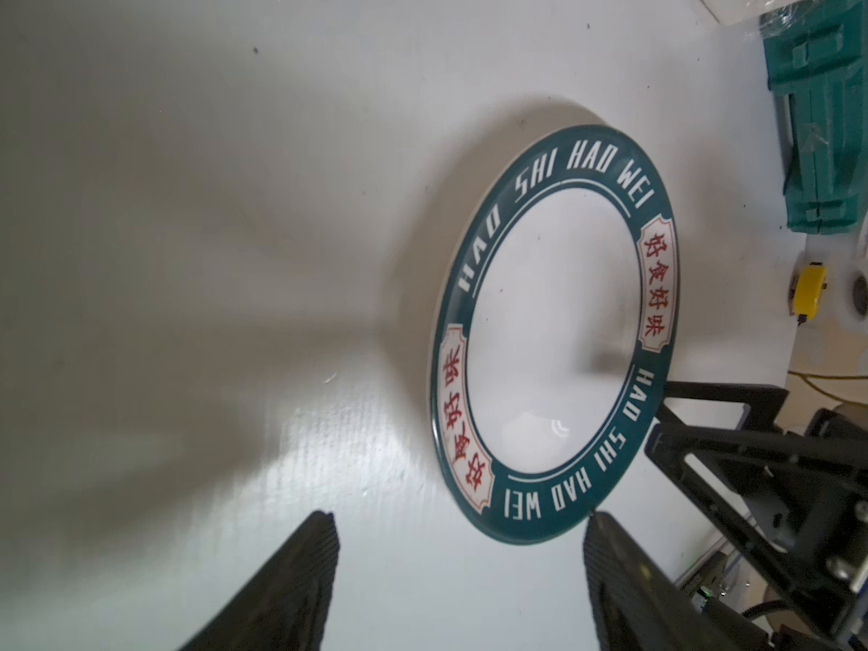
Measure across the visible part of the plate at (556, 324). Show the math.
Real span ≈ 18.4 cm
Edge pixels: (510, 543), (599, 125)
Apparent span = sqrt((599 - 510)^2 + (543 - 125)^2) = 427 px
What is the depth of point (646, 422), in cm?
24.1
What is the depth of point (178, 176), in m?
0.09
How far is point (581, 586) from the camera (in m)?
0.25
